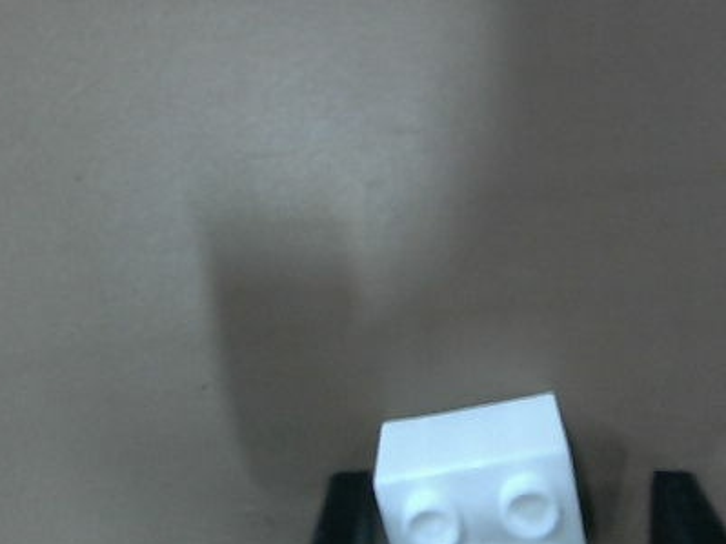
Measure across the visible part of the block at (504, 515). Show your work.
True size ≈ 3.2 cm
Opposite edges: (387, 536), (577, 503)
Size in pixels = √((577 − 387)² + (536 − 503)²) = 193 px
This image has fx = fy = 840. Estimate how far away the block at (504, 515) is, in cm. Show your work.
Depth = focal length × true size / size in pixels = 840 × 3.2 / 193 = 13.9 cm
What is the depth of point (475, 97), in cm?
14.1
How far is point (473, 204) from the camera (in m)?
0.146
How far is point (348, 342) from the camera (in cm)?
15.3
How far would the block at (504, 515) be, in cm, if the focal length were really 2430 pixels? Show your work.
Depth = focal length × true size / size in pixels = 2430 × 3.2 / 193 = 40.3 cm
